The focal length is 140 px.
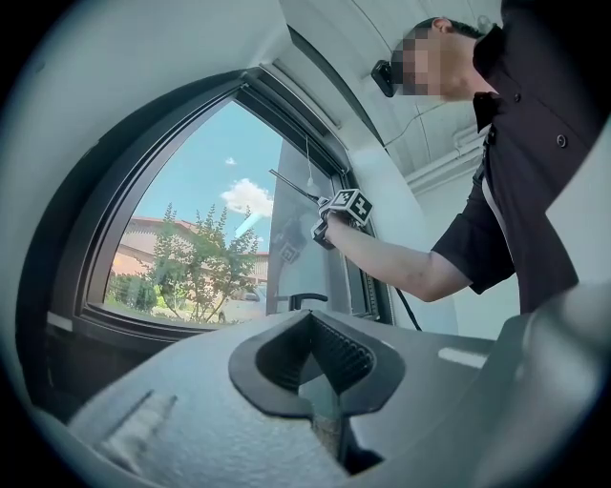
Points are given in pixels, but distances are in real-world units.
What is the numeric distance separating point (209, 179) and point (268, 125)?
17.26 inches

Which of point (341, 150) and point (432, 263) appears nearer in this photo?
point (432, 263)

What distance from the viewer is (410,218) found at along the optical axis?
532 millimetres

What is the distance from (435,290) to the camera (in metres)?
0.208

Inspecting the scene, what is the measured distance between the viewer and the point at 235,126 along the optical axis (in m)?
0.399

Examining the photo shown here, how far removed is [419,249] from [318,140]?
0.654 m

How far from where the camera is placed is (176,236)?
8.59 inches

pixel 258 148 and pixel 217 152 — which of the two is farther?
pixel 258 148

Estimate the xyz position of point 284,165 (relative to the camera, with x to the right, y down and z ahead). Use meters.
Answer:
(-0.106, -0.313, 0.549)

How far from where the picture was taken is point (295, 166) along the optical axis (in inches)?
23.92

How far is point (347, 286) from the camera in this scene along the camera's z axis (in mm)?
555

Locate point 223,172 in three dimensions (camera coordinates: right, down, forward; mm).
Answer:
(-234, -189, 337)

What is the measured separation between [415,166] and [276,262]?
2607 mm

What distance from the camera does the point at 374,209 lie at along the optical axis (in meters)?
0.663

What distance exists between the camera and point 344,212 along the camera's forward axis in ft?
1.115

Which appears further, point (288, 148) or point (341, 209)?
point (288, 148)

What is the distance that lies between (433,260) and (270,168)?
55.0cm

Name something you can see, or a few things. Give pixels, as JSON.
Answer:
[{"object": "squeegee", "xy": [292, 184]}]
